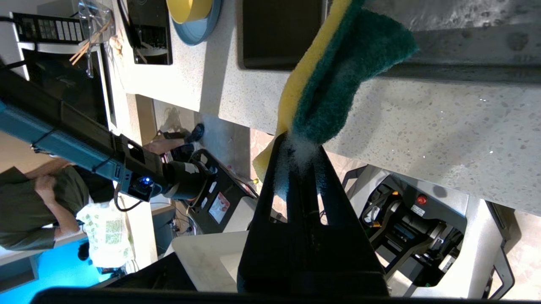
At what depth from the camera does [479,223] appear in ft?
2.494

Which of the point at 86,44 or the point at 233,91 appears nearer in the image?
the point at 233,91

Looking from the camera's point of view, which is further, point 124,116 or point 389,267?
point 124,116

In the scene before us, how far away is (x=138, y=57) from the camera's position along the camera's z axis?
0.881 meters

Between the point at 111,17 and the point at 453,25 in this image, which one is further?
the point at 111,17

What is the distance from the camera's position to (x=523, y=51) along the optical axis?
34.8 cm

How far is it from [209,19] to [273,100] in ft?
0.686

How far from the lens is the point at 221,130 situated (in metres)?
2.338

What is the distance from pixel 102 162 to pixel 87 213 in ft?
4.062

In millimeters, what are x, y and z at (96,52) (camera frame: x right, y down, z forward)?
(-741, -430, 1140)

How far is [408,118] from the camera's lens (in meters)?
0.278

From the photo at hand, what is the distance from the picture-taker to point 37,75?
107.8cm

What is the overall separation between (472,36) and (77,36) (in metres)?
1.328

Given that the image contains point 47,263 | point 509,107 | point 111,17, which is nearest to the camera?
point 509,107

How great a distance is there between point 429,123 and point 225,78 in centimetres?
37.3

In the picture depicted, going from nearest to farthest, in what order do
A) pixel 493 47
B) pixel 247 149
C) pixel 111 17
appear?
pixel 493 47, pixel 111 17, pixel 247 149

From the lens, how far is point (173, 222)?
3.383 metres

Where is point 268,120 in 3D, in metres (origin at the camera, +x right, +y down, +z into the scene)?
(-0.005, -0.055, 0.449)

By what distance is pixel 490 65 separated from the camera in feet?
1.248

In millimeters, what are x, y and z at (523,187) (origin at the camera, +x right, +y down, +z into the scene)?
(206, 27, 221)

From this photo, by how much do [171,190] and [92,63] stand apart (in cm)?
90.6

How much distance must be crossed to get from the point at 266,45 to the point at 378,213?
2.656ft

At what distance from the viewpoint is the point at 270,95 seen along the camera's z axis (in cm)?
43.2
